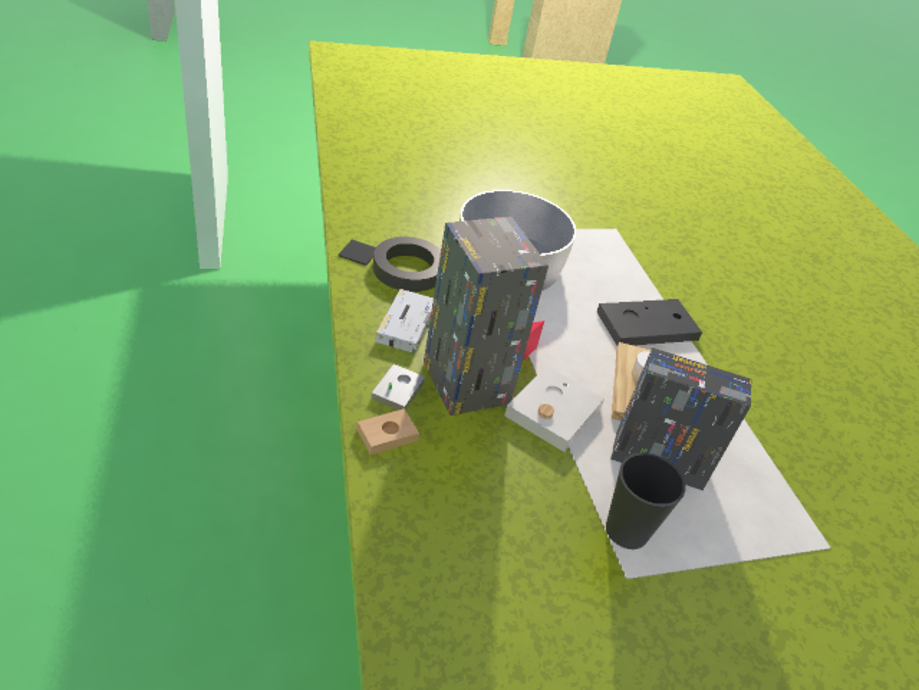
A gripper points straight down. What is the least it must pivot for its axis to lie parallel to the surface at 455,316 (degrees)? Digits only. 0
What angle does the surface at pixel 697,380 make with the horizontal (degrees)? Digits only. 1
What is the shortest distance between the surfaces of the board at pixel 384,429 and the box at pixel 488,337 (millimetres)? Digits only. 57
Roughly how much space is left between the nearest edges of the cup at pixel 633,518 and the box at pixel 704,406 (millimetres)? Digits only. 64
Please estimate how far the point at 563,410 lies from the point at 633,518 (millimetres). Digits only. 204
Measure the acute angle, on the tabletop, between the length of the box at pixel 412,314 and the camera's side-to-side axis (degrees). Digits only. 75
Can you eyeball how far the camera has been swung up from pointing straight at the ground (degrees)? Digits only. 49
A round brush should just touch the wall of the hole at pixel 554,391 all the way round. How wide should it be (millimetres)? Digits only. 23
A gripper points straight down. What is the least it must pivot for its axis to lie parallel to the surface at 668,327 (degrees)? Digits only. 89
